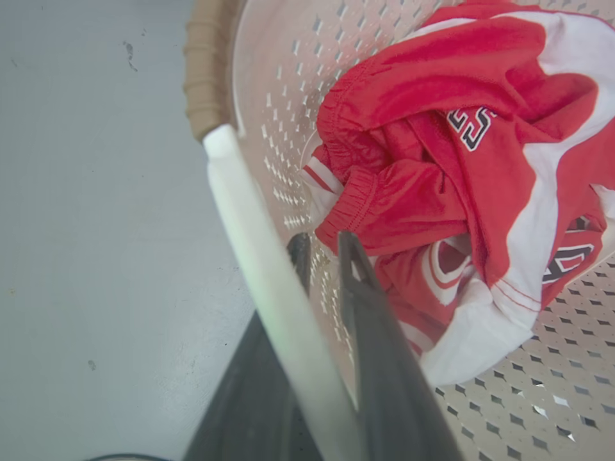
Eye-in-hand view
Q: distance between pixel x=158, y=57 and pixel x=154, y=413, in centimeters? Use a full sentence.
The segment joining pixel x=158, y=57 and pixel x=154, y=413 has a length of 44 cm.
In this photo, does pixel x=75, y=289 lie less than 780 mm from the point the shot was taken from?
Yes.
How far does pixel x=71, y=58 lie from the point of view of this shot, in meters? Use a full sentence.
From the viewpoint of this photo, pixel x=71, y=58 is 0.41 m away.
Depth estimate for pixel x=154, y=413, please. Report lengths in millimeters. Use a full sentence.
The depth of pixel x=154, y=413 is 364 mm.
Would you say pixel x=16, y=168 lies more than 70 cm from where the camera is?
No.
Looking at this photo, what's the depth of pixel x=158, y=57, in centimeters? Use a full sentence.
In this image, the depth of pixel x=158, y=57 is roughly 41 cm.
